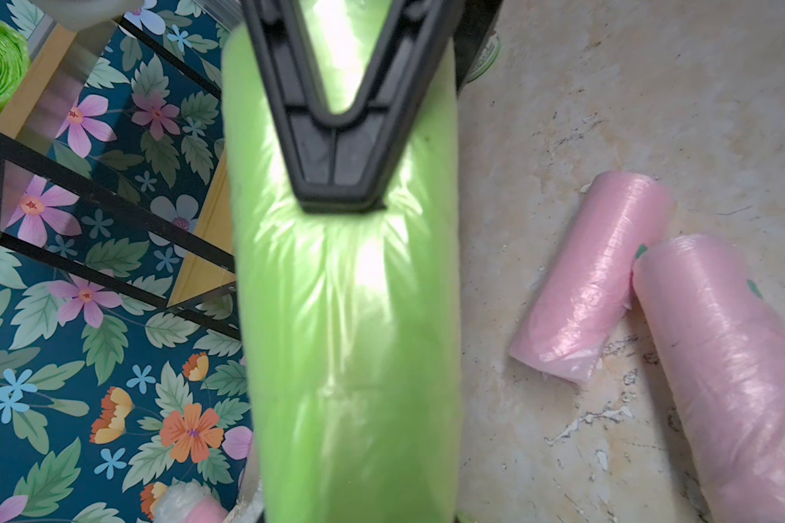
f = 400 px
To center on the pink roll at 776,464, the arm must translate right.
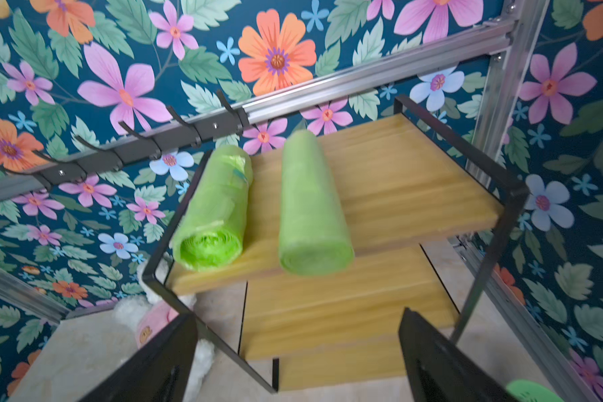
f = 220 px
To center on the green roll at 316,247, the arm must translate right.
